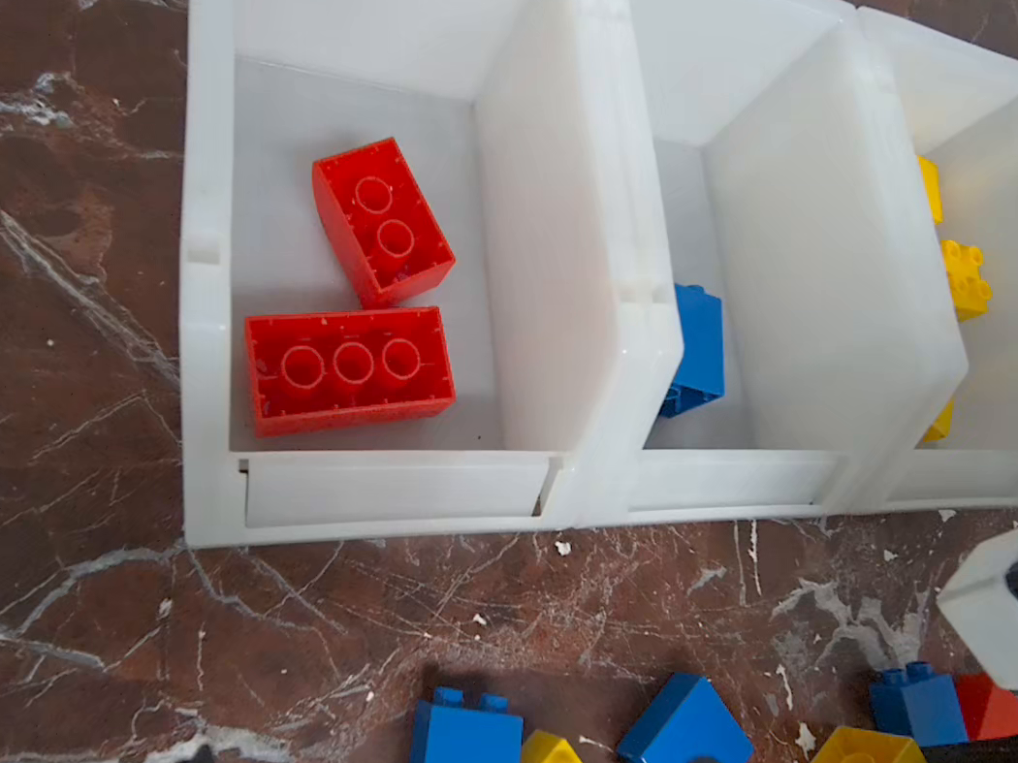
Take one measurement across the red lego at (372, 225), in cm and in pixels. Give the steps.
Real span ≈ 3.6 cm
Edge pixels: (332, 246), (425, 198)
Span in pixels = √((425 - 332)² + (246 - 198)²) = 105 px
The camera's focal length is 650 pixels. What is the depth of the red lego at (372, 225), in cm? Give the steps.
Distance = focal length · real span / span in pixels = 650 · 3.6 / 105 = 22.3 cm
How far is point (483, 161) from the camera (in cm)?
26.5
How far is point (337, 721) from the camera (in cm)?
20.4
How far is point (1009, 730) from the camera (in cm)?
28.3
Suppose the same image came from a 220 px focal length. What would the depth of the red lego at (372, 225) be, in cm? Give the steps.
Distance = focal length · real span / span in pixels = 220 · 3.6 / 105 = 7.5 cm
